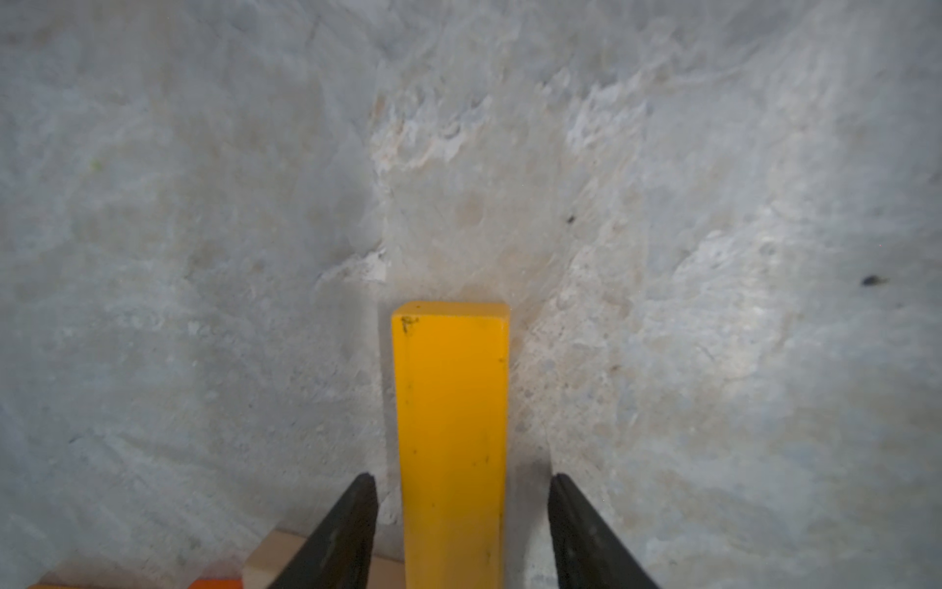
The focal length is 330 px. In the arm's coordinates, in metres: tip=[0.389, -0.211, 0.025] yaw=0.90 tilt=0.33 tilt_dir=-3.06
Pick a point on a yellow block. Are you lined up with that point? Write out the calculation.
Yellow block: at (449, 338)
Spot straight below the gripper: (465, 486)
Error right in the image ≈ -0.002 m
Error up in the image ≈ 0.044 m
Image right, in the arm's axes = (cos(yaw), sin(yaw)) = (cos(0.90), sin(0.90)) = (0.622, 0.783)
Image up, in the arm's axes = (-sin(yaw), cos(yaw)) = (-0.783, 0.622)
Move = error right * image right + error up * image up = -0.002 * (0.622, 0.783) + 0.044 * (-0.783, 0.622) = (-0.036, 0.026) m
Goal = tip + move = (0.389, -0.211) + (-0.036, 0.026) = (0.353, -0.185) m
Length of the move = sqrt((-0.036)^2 + 0.026^2) = 0.044 m
Lined up (within 0.02 m)? 0.044 >= 0.02, so no
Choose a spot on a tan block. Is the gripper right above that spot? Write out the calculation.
Tan block: at (279, 547)
Spot straight below the gripper: (465, 486)
Error right in the image ≈ -0.068 m
Error up in the image ≈ -0.037 m
Image right, in the arm's axes = (cos(yaw), sin(yaw)) = (cos(0.90), sin(0.90)) = (0.622, 0.783)
Image up, in the arm's axes = (-sin(yaw), cos(yaw)) = (-0.783, 0.622)
Move = error right * image right + error up * image up = -0.068 * (0.622, 0.783) + (-0.037) * (-0.783, 0.622) = (-0.013, -0.076) m
Goal = tip + move = (0.389, -0.211) + (-0.013, -0.076) = (0.376, -0.287) m
Length of the move = sqrt((-0.013)^2 + (-0.076)^2) = 0.077 m
Lined up (within 0.02 m)? 0.077 >= 0.02, so no
